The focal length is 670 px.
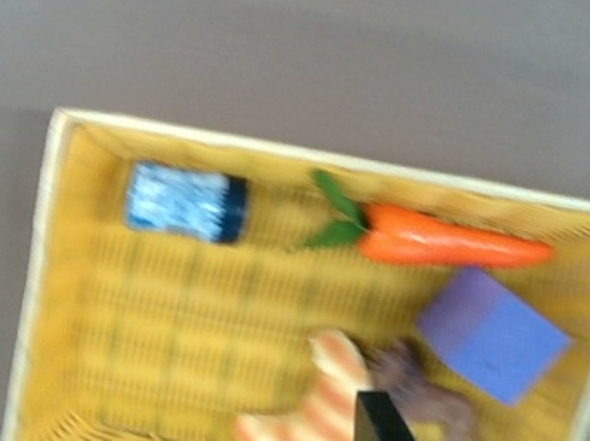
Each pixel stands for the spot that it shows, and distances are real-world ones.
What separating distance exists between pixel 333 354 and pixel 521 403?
144 mm

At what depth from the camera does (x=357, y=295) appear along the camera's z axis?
1.677ft

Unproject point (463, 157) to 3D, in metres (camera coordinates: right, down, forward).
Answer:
(0.119, -0.046, 0.493)

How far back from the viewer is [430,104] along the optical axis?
0.481 metres

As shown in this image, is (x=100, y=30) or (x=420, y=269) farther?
(x=420, y=269)

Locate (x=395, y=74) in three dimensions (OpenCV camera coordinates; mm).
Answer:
(70, -103, 473)

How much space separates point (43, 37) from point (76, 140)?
0.304ft

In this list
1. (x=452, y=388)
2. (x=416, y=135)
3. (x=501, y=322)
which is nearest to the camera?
(x=501, y=322)

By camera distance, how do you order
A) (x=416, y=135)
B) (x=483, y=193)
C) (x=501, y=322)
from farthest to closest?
1. (x=416, y=135)
2. (x=501, y=322)
3. (x=483, y=193)

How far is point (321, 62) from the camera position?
0.466 meters

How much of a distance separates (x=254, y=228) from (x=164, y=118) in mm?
103

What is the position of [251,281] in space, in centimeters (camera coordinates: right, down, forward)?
(-3.3, 4.5, 49.9)

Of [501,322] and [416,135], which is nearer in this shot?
[501,322]

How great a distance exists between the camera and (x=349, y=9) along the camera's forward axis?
458 mm

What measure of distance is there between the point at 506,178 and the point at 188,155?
0.231m

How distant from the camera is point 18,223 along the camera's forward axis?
0.474m

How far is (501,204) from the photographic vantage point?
0.437 meters

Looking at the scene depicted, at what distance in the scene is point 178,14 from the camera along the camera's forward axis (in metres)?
0.447

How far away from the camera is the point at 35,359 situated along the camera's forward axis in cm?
44.4

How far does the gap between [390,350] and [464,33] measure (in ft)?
0.749

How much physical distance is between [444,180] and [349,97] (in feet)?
0.318

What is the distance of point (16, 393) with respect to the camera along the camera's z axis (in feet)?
1.436
